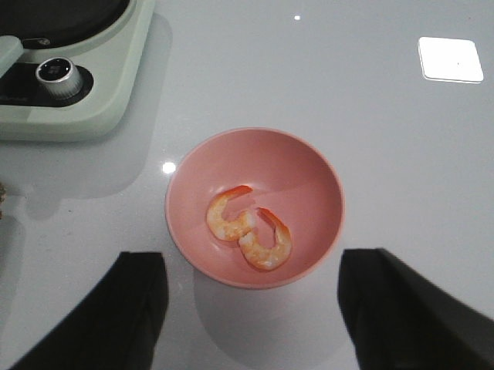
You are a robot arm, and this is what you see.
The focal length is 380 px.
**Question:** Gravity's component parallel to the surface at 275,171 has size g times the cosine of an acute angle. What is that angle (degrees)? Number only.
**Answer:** 32

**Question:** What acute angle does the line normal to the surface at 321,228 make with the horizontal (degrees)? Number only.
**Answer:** 28

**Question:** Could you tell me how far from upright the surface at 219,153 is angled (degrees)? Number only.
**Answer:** 26

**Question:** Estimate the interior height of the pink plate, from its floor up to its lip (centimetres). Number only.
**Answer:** 5.1

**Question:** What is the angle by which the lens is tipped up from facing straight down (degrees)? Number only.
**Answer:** 29

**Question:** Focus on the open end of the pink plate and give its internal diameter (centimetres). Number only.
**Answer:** 12.7

